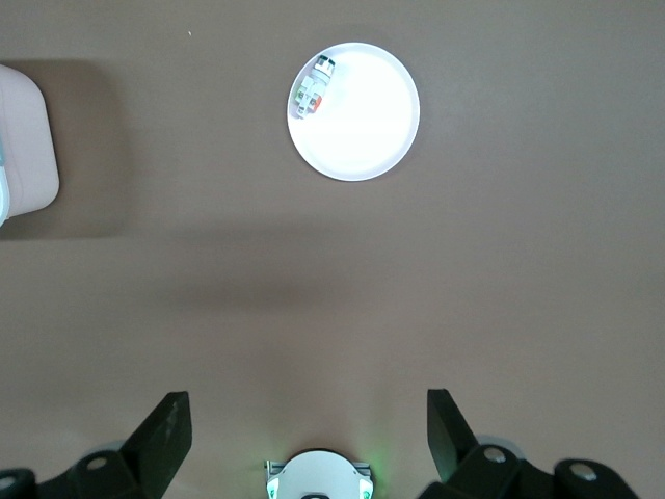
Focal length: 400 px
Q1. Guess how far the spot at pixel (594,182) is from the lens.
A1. ~23.3 inches

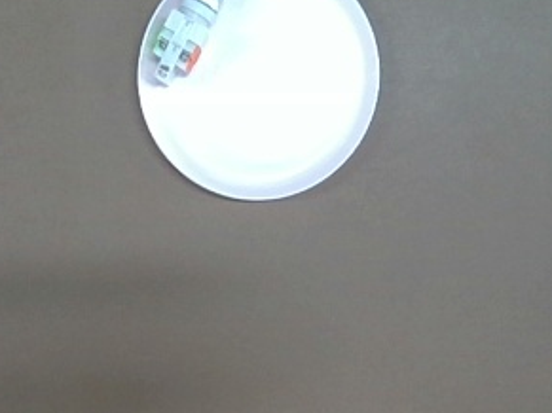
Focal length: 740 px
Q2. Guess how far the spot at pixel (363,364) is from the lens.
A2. ~24.4 inches

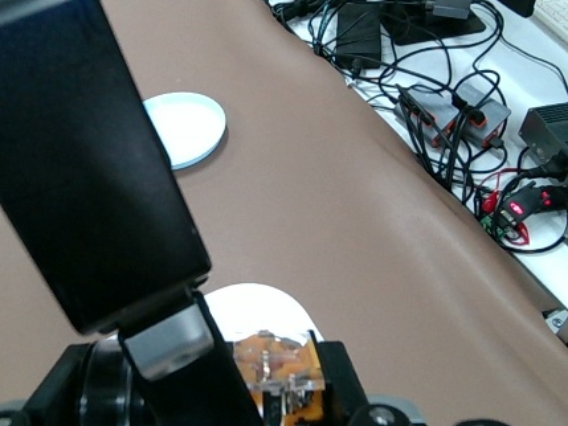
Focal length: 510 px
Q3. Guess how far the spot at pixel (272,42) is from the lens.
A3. ~39.5 inches

